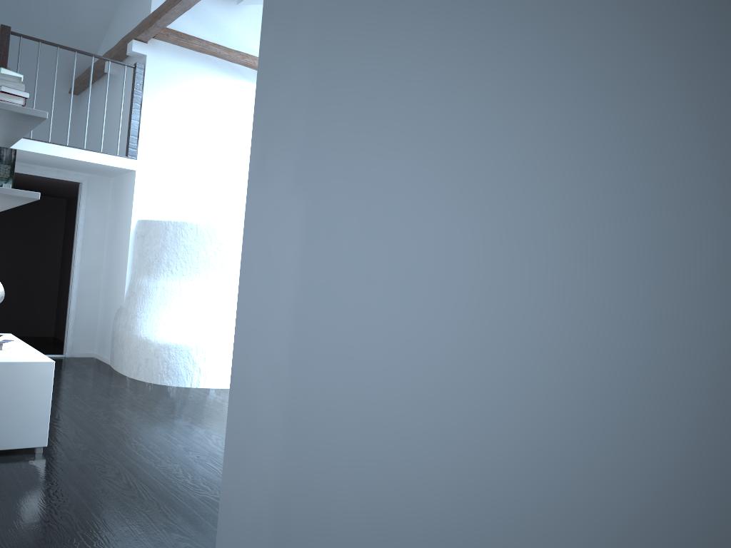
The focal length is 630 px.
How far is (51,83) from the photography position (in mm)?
8788

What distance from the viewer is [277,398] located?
763 millimetres

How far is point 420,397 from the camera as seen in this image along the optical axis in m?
0.57

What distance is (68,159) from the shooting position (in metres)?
6.41

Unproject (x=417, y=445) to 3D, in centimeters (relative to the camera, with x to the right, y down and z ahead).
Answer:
(5, 15, 56)

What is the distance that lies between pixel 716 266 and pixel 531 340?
0.14 metres

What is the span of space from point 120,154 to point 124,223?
0.91m

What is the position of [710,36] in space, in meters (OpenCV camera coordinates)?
(0.21, -0.15, 0.39)

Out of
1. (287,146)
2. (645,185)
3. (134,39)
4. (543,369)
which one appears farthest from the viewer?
(134,39)

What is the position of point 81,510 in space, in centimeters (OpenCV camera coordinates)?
(-122, 101, 271)

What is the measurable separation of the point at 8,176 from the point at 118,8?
5290 mm

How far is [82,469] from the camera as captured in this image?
10.7ft

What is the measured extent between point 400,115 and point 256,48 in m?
7.52

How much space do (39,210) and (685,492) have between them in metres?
9.90

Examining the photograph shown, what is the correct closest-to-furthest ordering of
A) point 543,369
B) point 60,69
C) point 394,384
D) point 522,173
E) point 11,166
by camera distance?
point 543,369
point 522,173
point 394,384
point 11,166
point 60,69

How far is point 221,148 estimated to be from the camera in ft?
24.1

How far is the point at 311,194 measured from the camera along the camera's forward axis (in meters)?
0.74

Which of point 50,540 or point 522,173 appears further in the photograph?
point 50,540

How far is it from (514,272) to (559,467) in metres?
0.15

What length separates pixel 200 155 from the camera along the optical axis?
7178mm

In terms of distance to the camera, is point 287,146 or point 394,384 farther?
point 287,146

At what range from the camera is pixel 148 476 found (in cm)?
324

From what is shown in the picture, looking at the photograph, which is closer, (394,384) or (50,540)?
(394,384)
